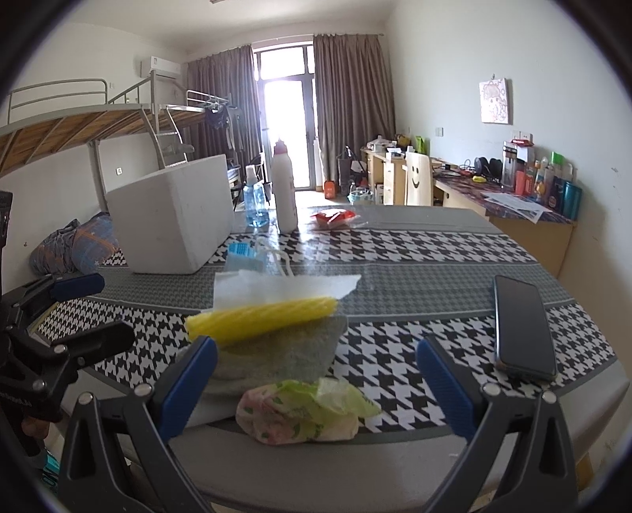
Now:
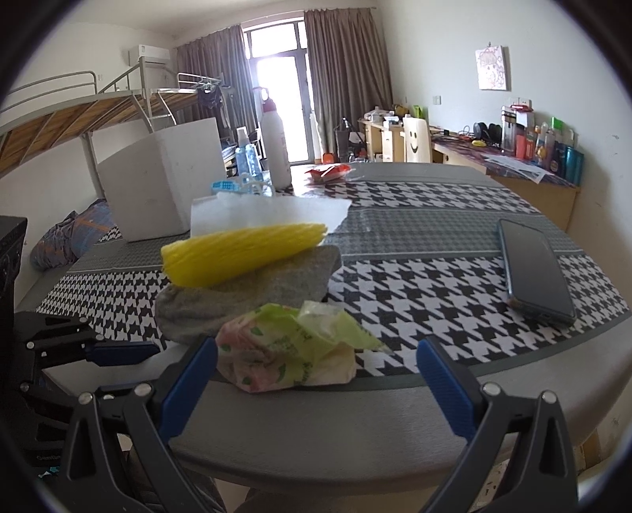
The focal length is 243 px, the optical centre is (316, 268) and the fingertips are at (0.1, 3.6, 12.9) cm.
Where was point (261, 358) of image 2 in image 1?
[280, 420]
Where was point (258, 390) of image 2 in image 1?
[275, 443]
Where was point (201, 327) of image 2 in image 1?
[224, 387]
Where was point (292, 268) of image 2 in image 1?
[305, 337]
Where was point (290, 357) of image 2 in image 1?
[305, 421]
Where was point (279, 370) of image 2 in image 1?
[294, 428]
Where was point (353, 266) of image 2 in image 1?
[357, 328]
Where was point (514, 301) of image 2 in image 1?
[500, 364]
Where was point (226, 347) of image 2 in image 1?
[249, 409]
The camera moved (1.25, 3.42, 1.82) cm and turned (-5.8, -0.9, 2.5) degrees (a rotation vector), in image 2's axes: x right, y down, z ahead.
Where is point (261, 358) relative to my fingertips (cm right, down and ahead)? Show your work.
Match in image 1: (280, 420)
Lens distortion: large, but it mostly cancels out here
Corrected for the turn = (280, 420) rotated by (5.8, 0.9, -2.5) degrees = (292, 389)
Shift in x = 292 - 261 = 31 px
Pixels from centre = 292 - 316 = -24 px
Depth = (focal length * move right - pixels from centre * move ahead) / shift = (243 * 1.25 - (-24) * 1.82) / 31 = (303.75 - (-43.68)) / 31 = 347.43 / 31 = 11.2 cm
Right of the camera: about -2.7 cm
Down from the camera: about 4.4 cm
From the fingertips = (right, down, depth) - fingertips = (-2.7, 4.4, 11.2) - (0.1, 3.6, 12.9) = (-2.8, 0.8, -1.7) cm
Between the fingers? maybe
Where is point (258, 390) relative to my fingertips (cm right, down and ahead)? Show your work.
Match in image 1: (275, 443)
Lens distortion: large, but it mostly cancels out here
Corrected for the turn = (275, 443) rotated by (5.8, 0.9, -2.5) degrees = (288, 409)
Shift in x = 288 - 258 = 30 px
Pixels from centre = 288 - 316 = -28 px
Depth = (focal length * move right - pixels from centre * move ahead) / shift = (243 * 1.25 - (-28) * 1.82) / 30 = (303.75 - (-50.96)) / 30 = 354.71 / 30 = 11.8 cm
Right of the camera: about -3.2 cm
Down from the camera: about 6.6 cm
From the fingertips = (right, down, depth) - fingertips = (-3.2, 6.6, 11.8) - (0.1, 3.6, 12.9) = (-3.3, 3.0, -1.1) cm
Between the fingers? no
